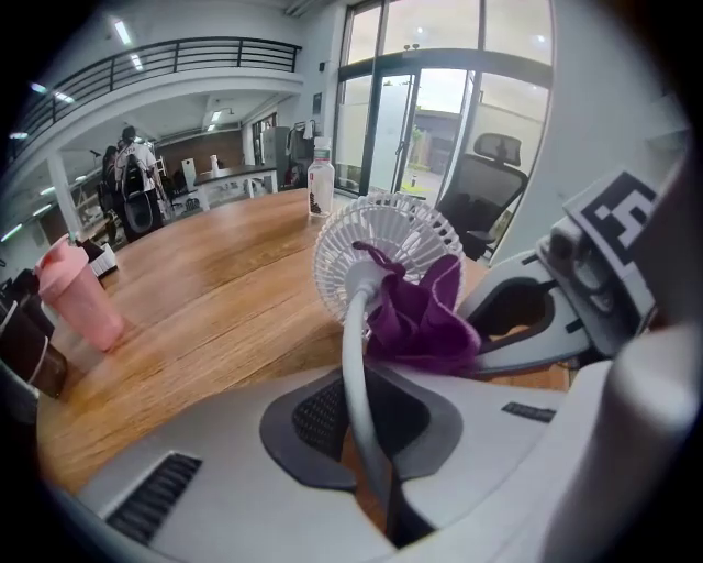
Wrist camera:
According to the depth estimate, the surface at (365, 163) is 110.6 inches from the camera.
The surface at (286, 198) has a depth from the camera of 22.0 inches.
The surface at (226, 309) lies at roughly 7.4 inches from the camera.
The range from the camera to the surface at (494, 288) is 4.6 inches.
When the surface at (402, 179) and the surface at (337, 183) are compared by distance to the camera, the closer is the surface at (402, 179).
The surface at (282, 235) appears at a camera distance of 13.6 inches.
